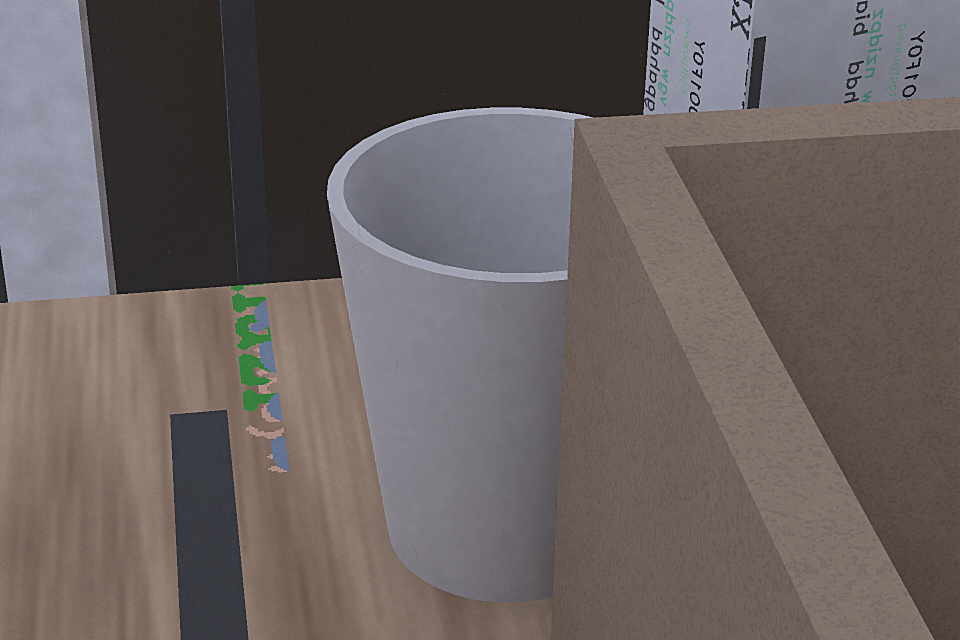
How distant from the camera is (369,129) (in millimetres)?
2412

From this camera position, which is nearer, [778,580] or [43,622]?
[778,580]

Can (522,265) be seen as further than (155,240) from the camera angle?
No

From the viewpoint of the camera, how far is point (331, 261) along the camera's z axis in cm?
211.5

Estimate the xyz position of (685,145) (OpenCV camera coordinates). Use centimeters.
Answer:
(3.1, -2.6, 27.0)

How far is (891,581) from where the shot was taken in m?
0.19

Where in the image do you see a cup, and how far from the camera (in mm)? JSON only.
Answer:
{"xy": [462, 336], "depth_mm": 322}

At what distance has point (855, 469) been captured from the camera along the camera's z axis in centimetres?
30.9

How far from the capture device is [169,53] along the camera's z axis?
2613 millimetres

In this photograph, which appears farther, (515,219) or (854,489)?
(515,219)

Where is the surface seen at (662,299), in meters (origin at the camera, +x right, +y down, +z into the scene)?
(0.023, -0.003, 0.233)

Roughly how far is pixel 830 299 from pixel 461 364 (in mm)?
71

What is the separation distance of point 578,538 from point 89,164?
1.49 metres

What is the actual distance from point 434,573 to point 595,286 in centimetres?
11.3

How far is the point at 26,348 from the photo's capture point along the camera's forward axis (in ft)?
1.45

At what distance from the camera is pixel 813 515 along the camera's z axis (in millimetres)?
195

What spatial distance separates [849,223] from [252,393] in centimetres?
18.4

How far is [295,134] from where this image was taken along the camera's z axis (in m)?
2.40
